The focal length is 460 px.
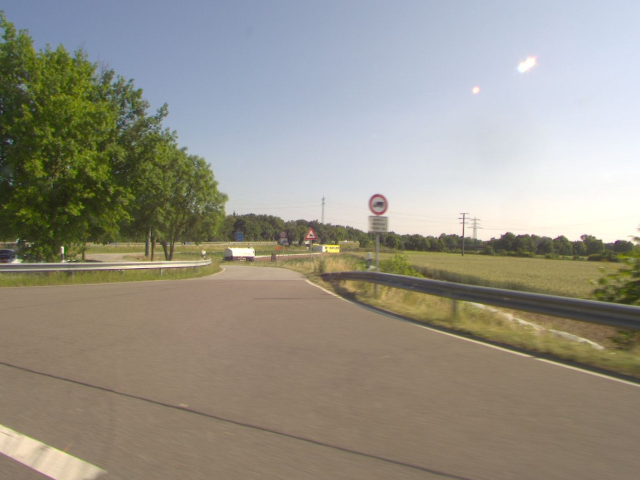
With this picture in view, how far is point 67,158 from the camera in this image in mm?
18032

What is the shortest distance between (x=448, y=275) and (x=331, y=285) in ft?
139

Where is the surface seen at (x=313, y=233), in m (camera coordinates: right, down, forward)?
(-0.43, -0.44, 30.21)

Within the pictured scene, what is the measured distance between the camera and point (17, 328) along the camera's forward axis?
742 cm

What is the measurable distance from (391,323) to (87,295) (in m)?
8.73

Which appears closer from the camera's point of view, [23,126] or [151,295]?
[151,295]

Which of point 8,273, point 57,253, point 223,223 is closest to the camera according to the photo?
point 8,273

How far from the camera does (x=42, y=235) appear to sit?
18717 mm

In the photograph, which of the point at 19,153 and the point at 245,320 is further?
the point at 19,153

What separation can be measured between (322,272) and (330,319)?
13.3m

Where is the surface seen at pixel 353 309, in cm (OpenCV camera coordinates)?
(76, 154, 1063)

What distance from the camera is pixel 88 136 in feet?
63.8

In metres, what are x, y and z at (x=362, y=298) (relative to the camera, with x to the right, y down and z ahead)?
(1.14, 1.55, 12.57)

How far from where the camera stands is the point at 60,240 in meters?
20.1

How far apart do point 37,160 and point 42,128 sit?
162 centimetres

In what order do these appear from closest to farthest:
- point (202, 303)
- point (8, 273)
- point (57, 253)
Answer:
point (202, 303) → point (8, 273) → point (57, 253)

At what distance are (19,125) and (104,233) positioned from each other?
1288 inches

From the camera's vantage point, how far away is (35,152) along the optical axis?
1630cm

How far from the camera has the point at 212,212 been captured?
35.0m

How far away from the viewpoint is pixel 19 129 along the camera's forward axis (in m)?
16.6

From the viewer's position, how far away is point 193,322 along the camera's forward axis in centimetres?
831

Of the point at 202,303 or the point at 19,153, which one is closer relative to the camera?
the point at 202,303

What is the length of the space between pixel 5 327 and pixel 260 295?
6542mm
